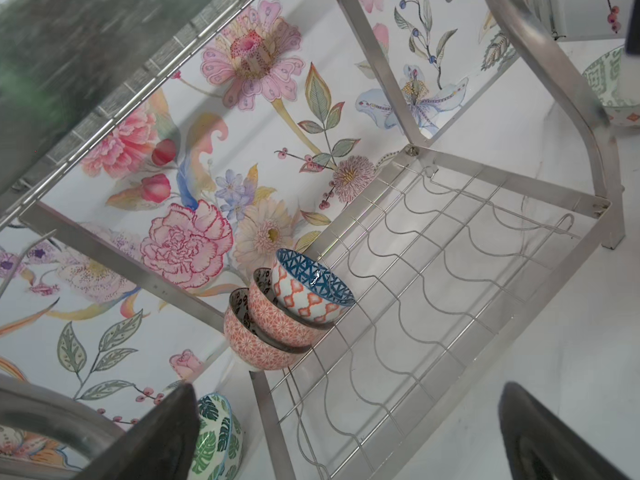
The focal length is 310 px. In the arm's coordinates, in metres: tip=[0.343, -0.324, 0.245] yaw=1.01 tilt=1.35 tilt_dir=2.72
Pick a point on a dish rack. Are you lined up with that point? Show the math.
Dish rack: pixel (452, 265)
Going straight down, the gripper lands: below the image
Offset right in the image ≈ 0.011 m
Offset up in the image ≈ 0.217 m
Image right, in the arm's axes = (cos(yaw), sin(yaw)) = (cos(1.01), sin(1.01)) = (0.532, 0.847)
Image up, in the arm's axes = (-sin(yaw), cos(yaw)) = (-0.847, 0.532)
Move = offset right × image right + offset up × image up = 0.011 × (0.532, 0.847) + 0.217 × (-0.847, 0.532) = (-0.178, 0.125) m
New position = tip + move = (0.343, -0.324) + (-0.178, 0.125) = (0.165, -0.199) m
Distance to move = √((-0.178)² + 0.125²) = 0.218 m
Lined up (within 0.02 m)? 0.218 ≥ 0.02, so no
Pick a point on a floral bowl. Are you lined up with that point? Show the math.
Floral bowl: pixel (260, 351)
Going straight down, the gripper lands: below the image
Offset right in the image ≈ -0.193 m
Offset up in the image ≈ 0.127 m
Image right, in the arm's axes = (cos(yaw), sin(yaw)) = (cos(1.01), sin(1.01)) = (0.532, 0.847)
Image up, in the arm's axes = (-sin(yaw), cos(yaw)) = (-0.847, 0.532)
Move = offset right × image right + offset up × image up = -0.193 × (0.532, 0.847) + 0.127 × (-0.847, 0.532) = (-0.210, -0.096) m
New position = tip + move = (0.343, -0.324) + (-0.210, -0.096) = (0.133, -0.420) m
Distance to move = √((-0.210)² + (-0.096)²) = 0.231 m
Lined up (within 0.02 m)? 0.231 ≥ 0.02, so no
